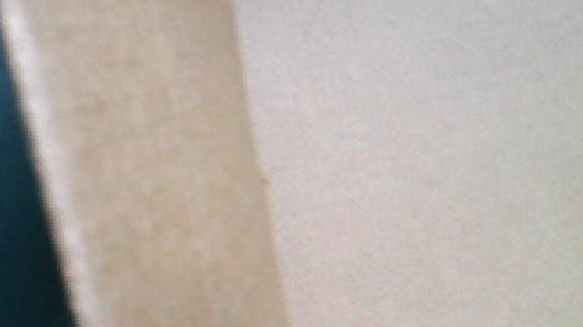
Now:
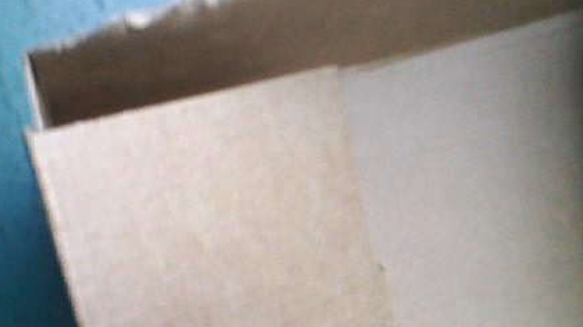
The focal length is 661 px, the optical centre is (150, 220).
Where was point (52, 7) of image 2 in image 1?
out of view
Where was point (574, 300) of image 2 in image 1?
out of view
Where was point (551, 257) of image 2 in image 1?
out of view
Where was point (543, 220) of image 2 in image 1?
out of view
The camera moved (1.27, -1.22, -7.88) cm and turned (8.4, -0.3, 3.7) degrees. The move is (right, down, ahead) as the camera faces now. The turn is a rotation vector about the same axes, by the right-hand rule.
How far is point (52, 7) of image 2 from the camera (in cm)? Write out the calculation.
In image 1: out of view, so can't triangulate
Depth by eye ≈ 24.6 cm
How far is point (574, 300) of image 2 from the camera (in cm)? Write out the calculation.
In image 1: out of view, so can't triangulate
Depth by eye ≈ 26.6 cm
